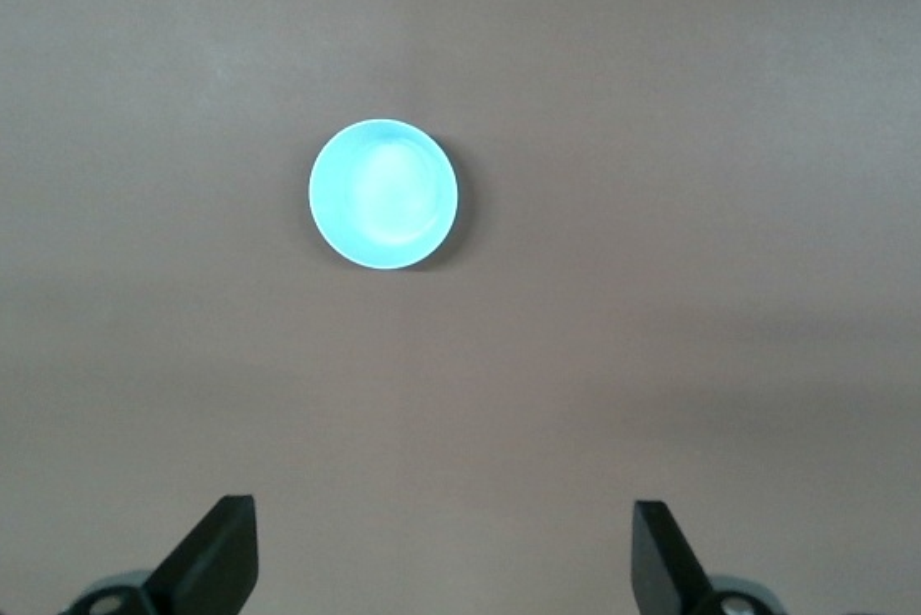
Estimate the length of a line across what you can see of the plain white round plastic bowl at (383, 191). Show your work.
Physical size ≈ 12.3 cm
Edge pixels: (330, 140), (436, 247)
Apparent size = √((436 − 330)² + (247 − 140)²) = 151 px
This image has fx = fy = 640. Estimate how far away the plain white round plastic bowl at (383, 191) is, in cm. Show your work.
Depth = focal length × physical size ÷ apparent size = 640 × 12.3 ÷ 151 = 52.1 cm
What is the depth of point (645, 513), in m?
0.139
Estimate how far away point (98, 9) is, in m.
0.539
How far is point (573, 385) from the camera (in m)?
0.582
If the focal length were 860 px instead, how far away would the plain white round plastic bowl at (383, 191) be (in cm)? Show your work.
Depth = focal length × physical size ÷ apparent size = 860 × 12.3 ÷ 151 = 70.1 cm
